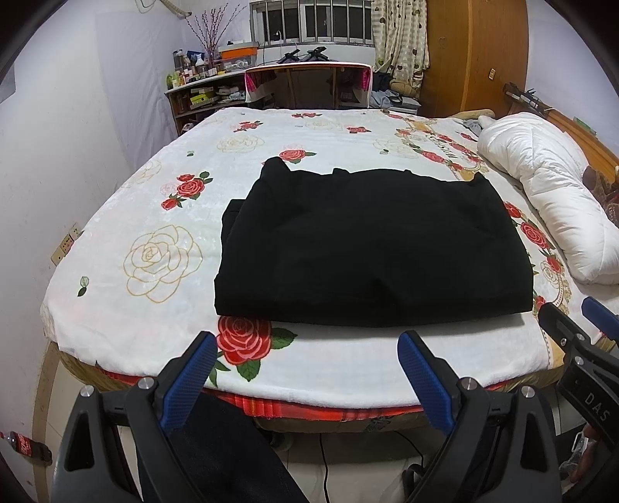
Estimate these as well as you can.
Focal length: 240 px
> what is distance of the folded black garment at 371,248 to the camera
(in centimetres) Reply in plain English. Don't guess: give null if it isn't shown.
The depth of the folded black garment at 371,248 is 38.1 centimetres.
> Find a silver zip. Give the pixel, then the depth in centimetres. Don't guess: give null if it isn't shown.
null
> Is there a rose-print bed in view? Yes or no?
Yes.
